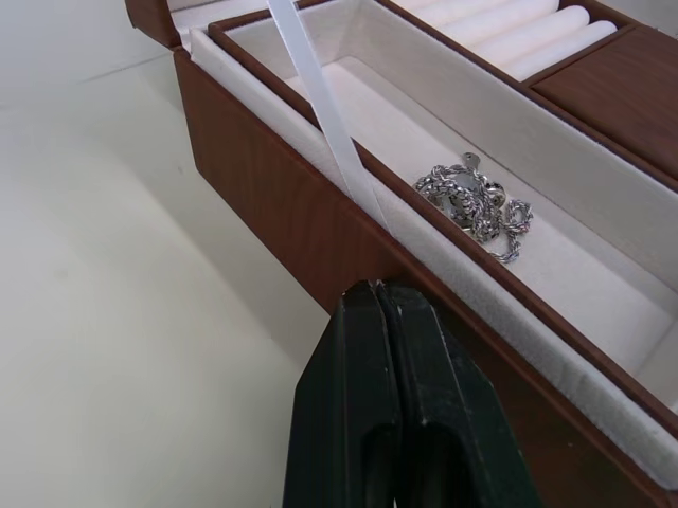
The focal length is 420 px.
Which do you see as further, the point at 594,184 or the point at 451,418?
the point at 594,184

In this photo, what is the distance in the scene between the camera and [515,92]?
0.425 feet

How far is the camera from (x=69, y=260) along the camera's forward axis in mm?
138

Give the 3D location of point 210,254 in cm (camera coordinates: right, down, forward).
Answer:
(-4.5, 0.1, 14.6)

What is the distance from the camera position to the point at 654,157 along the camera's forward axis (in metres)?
0.12

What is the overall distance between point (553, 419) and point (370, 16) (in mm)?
145

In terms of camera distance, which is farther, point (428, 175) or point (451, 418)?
point (428, 175)

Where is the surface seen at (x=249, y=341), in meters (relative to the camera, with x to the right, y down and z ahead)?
(-0.028, 0.028, 0.130)

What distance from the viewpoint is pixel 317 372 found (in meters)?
0.07

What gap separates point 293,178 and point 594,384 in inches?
3.09

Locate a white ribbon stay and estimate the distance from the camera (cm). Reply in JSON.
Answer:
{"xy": [322, 96], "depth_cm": 9.2}

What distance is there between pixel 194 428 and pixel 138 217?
79mm

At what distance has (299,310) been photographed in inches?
5.41

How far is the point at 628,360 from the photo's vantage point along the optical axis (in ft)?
0.40

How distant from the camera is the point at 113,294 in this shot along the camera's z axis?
0.438 ft

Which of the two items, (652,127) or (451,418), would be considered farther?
(652,127)

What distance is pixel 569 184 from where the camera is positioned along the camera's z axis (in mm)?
133

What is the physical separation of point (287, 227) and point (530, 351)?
0.07 meters
